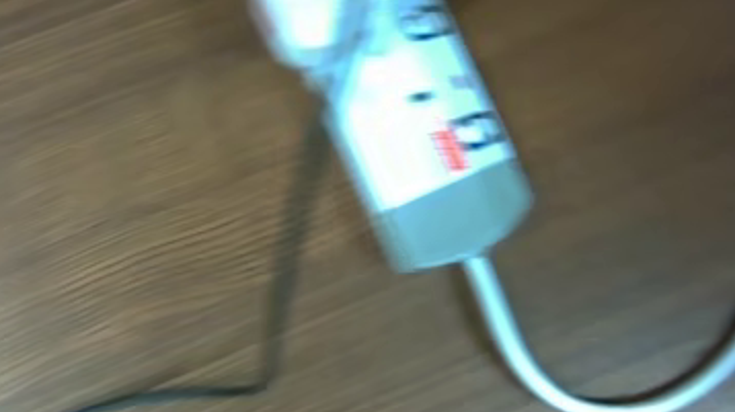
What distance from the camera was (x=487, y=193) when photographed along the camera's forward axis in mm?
302

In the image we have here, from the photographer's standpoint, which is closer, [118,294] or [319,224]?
[118,294]

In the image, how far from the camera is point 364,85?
29.7 centimetres

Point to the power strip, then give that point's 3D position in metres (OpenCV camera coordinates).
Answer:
[401,107], at (0.013, -0.042, 0.298)

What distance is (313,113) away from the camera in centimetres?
31.7

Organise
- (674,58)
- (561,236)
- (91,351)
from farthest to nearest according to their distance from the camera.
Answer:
(674,58) > (561,236) > (91,351)

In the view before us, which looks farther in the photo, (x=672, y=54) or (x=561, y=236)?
(x=672, y=54)

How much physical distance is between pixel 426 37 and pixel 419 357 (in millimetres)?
143

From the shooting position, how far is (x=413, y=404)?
12.00 inches

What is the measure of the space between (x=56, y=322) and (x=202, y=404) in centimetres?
7.5

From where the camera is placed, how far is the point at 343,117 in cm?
30.2

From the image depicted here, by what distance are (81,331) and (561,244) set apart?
0.23m

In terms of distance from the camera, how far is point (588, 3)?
1.169ft

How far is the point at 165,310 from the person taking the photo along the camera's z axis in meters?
0.29

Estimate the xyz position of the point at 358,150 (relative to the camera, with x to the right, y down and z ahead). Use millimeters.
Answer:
(-5, -24, 302)

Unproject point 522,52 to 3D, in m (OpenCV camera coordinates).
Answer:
(0.073, -0.074, 0.344)

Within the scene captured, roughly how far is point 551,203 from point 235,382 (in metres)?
0.17

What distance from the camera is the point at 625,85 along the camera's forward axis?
35.3 cm
